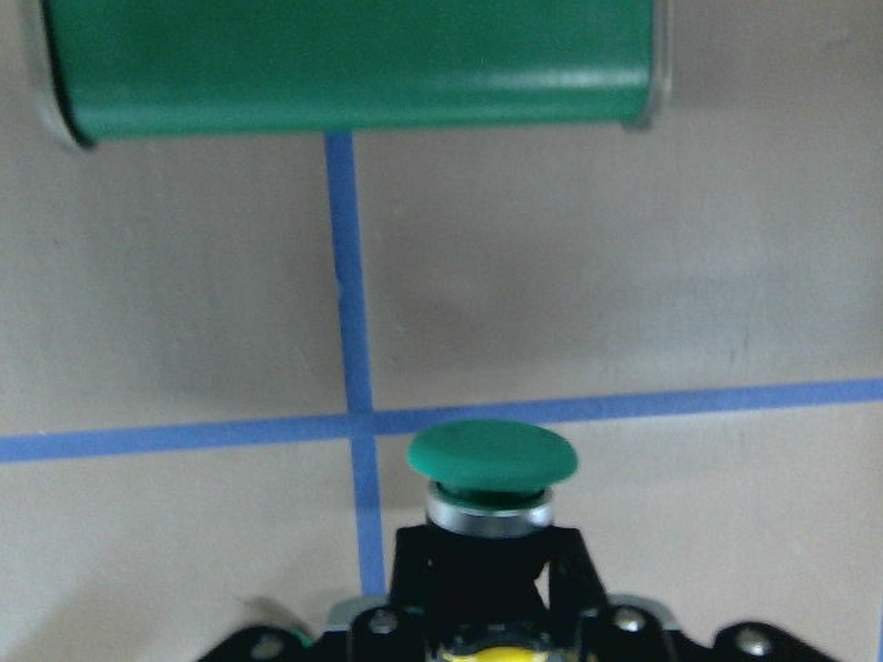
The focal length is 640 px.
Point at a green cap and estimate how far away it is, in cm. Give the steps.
Pixel: (473, 455)
Edges: (409, 454), (575, 457)
Size in the image = √((575 − 409)² + (457 − 454)²) = 166 px
True size ≈ 4.3 cm
Distance from the camera = focal length × true size / size in the image = 640 × 4.3 / 166 = 16.6 cm
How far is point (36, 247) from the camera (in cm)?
22.4
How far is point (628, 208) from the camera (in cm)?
24.6
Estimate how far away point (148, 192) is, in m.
0.23
